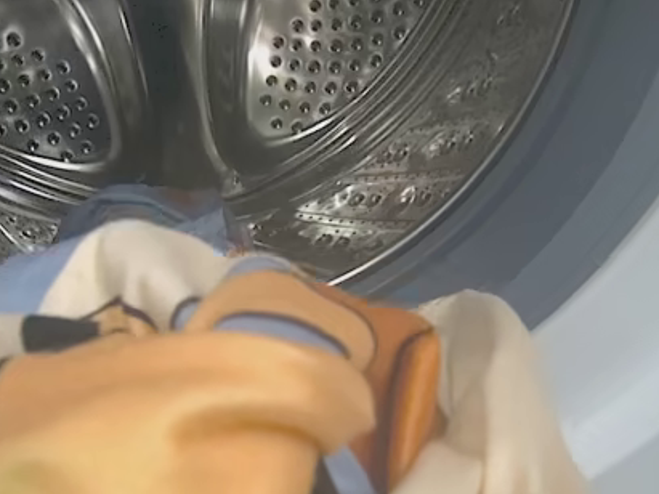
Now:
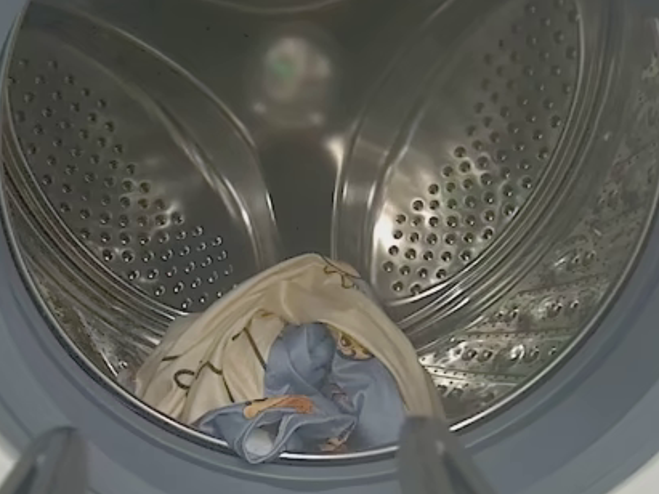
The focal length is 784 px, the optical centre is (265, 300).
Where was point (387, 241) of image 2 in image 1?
[263, 69]
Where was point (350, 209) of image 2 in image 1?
[219, 28]
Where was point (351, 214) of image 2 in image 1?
[221, 34]
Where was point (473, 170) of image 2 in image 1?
out of view
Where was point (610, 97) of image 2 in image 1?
out of view
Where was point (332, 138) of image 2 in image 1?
out of view
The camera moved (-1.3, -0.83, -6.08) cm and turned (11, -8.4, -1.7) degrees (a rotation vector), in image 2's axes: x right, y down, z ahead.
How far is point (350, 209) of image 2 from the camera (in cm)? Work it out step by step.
Same point in image 1: (219, 28)
Lens distortion: small
With the camera's turn undone = (219, 28) rotated by (-11, 8.4, 1.7) degrees = (340, 188)
Parallax in y = 188 - 209 = -21 px
Pixels from centre = 188 - 300 = -112 px
Depth = (focal length × move down - pixels from centre × move ahead) / parallax = (784 × (-0.83) - (-112) × (-6.08)) / (-21) = (-650.72 - 680.96) / (-21) = -1331.68 / (-21) = 63.4 cm
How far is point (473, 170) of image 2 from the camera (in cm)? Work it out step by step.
Same point in image 1: out of view, so can't triangulate
Estimated depth ≈ 61.7 cm
